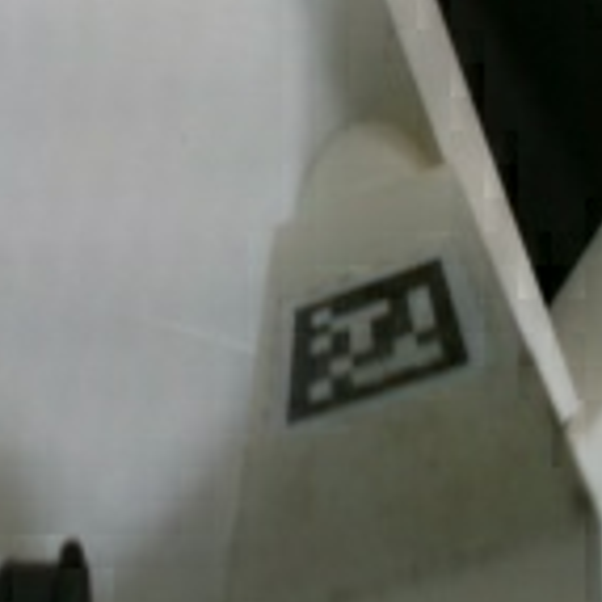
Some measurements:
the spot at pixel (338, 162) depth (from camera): 0.132m
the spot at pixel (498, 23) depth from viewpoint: 0.129m
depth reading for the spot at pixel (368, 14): 0.127m
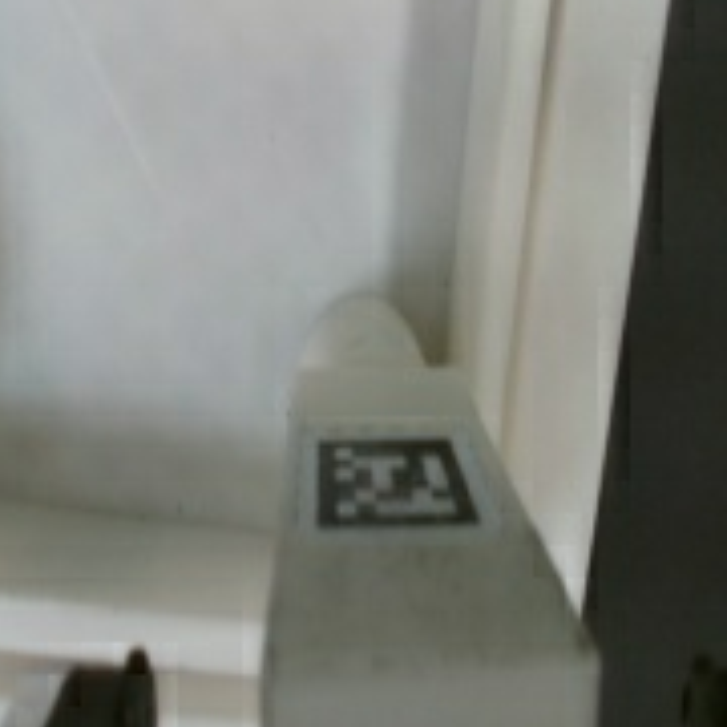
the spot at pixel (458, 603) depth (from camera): 0.067m
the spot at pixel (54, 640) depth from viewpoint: 0.116m
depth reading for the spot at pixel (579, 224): 0.120m
